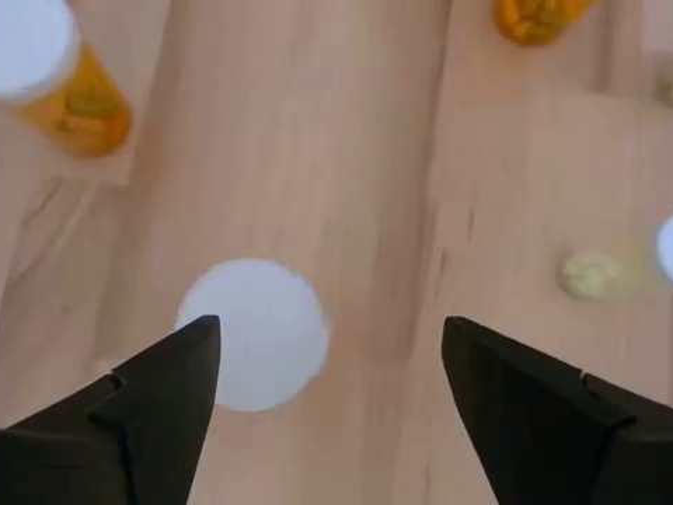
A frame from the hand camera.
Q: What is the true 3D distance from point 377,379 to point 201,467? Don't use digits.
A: Three inches
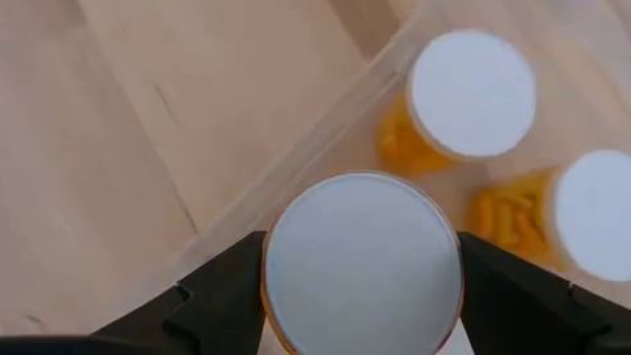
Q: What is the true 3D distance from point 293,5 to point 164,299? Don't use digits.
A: Seven inches
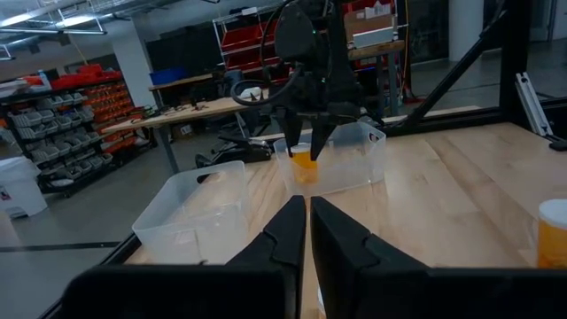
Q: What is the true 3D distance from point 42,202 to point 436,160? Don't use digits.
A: One hundred sixty-one inches
